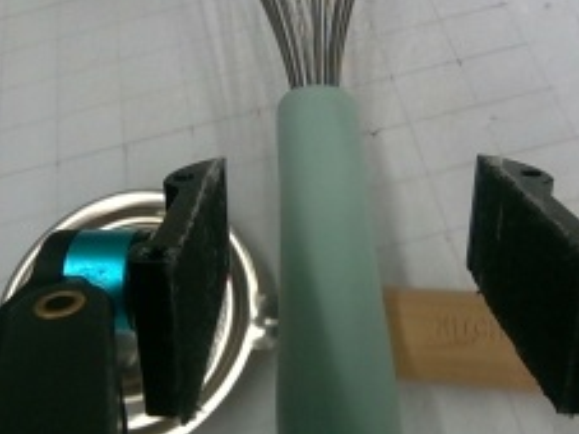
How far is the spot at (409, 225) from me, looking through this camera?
Approximately 0.164 m.

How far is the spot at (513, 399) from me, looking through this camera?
Approximately 0.142 m.

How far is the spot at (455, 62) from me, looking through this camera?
Approximately 0.186 m.

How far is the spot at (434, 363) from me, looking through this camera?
Approximately 0.132 m.

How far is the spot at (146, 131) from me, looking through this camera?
Approximately 0.192 m.

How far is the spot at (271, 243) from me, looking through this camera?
Approximately 0.168 m.

